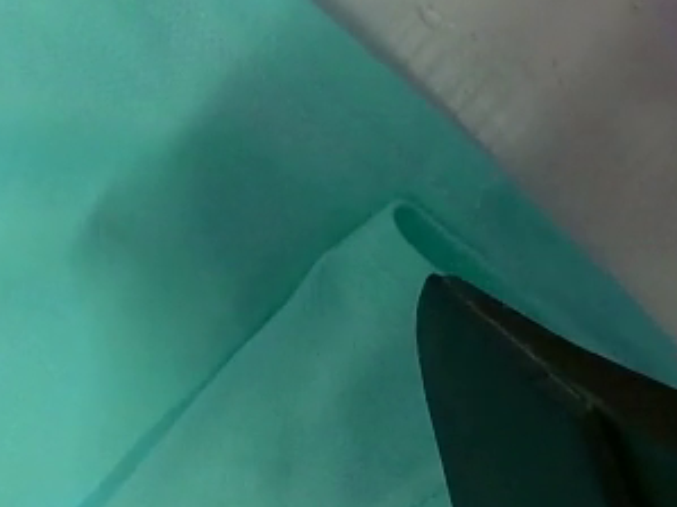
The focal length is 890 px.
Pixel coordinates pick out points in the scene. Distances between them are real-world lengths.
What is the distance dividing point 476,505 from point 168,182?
92 mm

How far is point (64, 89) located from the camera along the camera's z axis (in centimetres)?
18.4

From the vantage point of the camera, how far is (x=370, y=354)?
179mm

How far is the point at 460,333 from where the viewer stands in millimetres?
128

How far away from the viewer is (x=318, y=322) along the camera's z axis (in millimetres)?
180

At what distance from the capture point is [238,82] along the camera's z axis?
177 millimetres

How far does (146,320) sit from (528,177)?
0.269 ft

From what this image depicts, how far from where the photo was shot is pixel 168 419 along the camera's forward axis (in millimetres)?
189

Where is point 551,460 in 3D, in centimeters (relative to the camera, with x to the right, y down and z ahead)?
(2.1, 2.1, 9.6)

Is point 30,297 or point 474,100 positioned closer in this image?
point 474,100

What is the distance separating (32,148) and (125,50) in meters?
0.030

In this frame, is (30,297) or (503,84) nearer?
(503,84)

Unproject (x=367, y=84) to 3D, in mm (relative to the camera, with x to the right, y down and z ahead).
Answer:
(5, -32, 172)

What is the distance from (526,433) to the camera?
0.337 ft

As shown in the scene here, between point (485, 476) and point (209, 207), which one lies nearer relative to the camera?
point (485, 476)

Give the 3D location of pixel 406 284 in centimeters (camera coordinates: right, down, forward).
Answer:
(1.2, 0.5, 17.5)

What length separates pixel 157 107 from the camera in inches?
7.11

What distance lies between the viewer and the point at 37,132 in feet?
0.611

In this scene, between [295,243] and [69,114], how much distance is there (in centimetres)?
5.6

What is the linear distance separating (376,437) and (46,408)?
0.239 feet

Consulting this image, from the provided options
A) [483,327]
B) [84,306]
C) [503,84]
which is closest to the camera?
[483,327]

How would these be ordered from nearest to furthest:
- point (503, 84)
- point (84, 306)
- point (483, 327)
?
1. point (483, 327)
2. point (503, 84)
3. point (84, 306)
